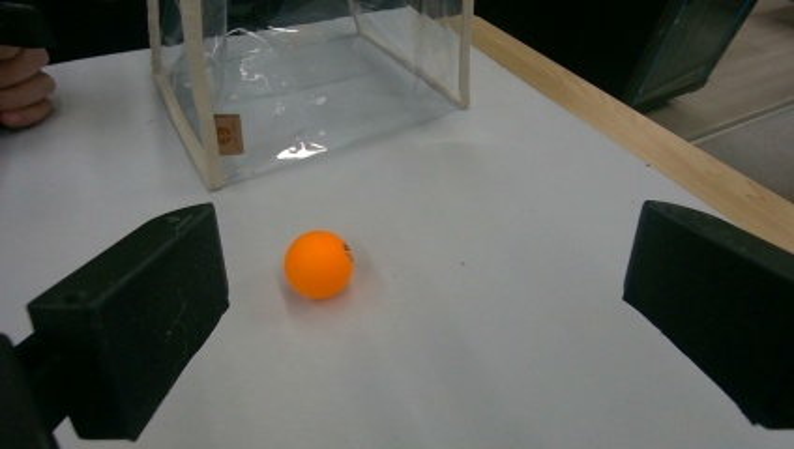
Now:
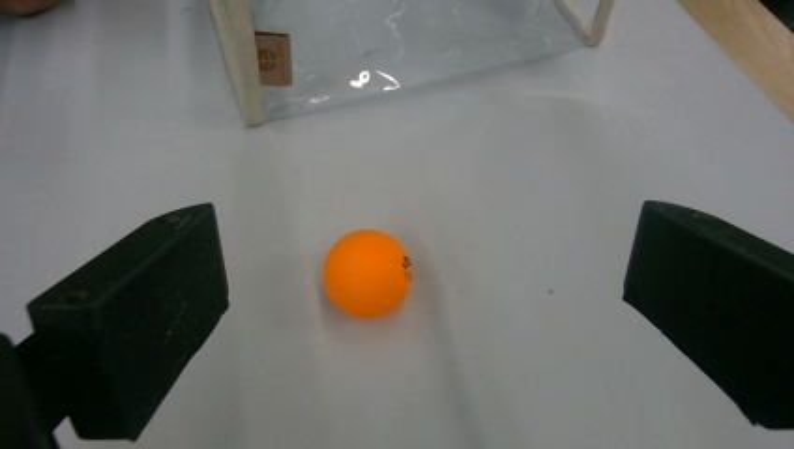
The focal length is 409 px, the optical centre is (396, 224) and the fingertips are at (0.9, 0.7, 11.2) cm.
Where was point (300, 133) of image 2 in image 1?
[253, 190]
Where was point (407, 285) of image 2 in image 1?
[349, 264]
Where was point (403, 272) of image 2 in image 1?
[345, 253]
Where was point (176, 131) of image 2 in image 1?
[151, 202]
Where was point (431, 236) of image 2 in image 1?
[366, 242]
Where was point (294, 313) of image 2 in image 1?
[264, 311]
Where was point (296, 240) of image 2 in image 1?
[259, 260]
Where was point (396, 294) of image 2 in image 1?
[341, 268]
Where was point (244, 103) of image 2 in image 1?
[206, 173]
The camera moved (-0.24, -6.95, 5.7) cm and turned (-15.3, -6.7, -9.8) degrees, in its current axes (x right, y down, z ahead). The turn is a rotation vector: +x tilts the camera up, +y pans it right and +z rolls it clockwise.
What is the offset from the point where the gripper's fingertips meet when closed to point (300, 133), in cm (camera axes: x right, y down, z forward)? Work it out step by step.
Same point in image 1: (253, 190)
Lens distortion: small
With the camera's turn undone = (253, 190) rotated by (15.3, 6.7, 9.8) degrees = (315, 57)
Parallax in y = 57 - 133 = -76 px
Pixels from centre = 57 - 224 = -167 px
Depth = (focal length * move down - pixels from centre * move ahead) / parallax = (409 * (-6.95) - (-167) * 5.7) / (-76) = (-2842.55 - (-951.9)) / (-76) = -1890.65 / (-76) = 24.9 cm
Right of the camera = (x - centre x) * depth / focal length = (300 - 396) * 24.9 / 409 = -5.8 cm
Down from the camera = (y - centre y) * depth / focal length = (133 - 224) * 24.9 / 409 = -5.5 cm
From the fingertips = (right, down, depth) - fingertips = (-5.8, -5.5, 24.9) - (0.9, 0.7, 11.2) = (-6.7, -6.2, 13.7) cm
Would the fingertips close on that exact spot? no
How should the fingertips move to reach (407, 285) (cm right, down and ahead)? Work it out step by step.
Same point in image 1: (349, 264)
Lens distortion: small
With the camera's turn undone = (349, 264) rotated by (15.3, 6.7, 9.8) degrees = (400, 150)
Parallax in y = 150 - 285 = -135 px
Pixels from centre = 150 - 224 = -74 px
Depth = (focal length * move down - pixels from centre * move ahead) / parallax = (409 * (-6.95) - (-74) * 5.7) / (-135) = (-2842.55 - (-421.8)) / (-135) = -2420.75 / (-135) = 17.9 cm
Right of the camera = (x - centre x) * depth / focal length = (407 - 396) * 17.9 / 409 = 0.5 cm
Down from the camera = (y - centre y) * depth / focal length = (285 - 224) * 17.9 / 409 = 2.7 cm
From the fingertips = (right, down, depth) - fingertips = (0.5, 2.7, 17.9) - (0.9, 0.7, 11.2) = (-0.4, 2.0, 6.7) cm
Would the fingertips close on that exact spot? no
